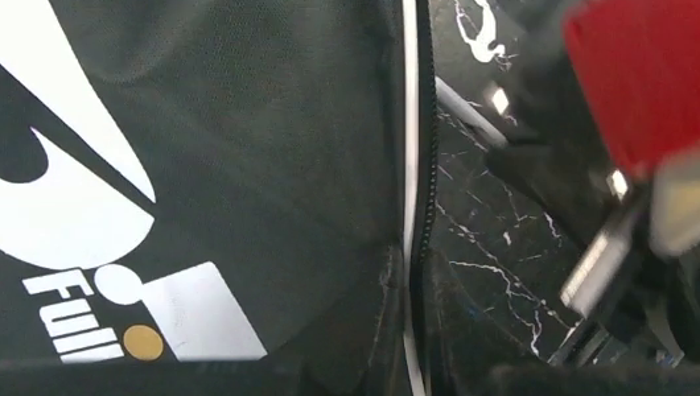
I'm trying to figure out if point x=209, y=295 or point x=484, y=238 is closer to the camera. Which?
point x=209, y=295
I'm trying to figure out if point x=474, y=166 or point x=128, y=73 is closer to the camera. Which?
point x=128, y=73
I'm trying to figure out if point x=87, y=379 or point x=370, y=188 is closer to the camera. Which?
point x=87, y=379
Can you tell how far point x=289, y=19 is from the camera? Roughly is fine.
22 centimetres
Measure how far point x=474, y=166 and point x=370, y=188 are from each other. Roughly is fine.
9 centimetres
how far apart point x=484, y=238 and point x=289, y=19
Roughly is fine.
16 centimetres
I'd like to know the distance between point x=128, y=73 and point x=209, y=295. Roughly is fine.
9 centimetres
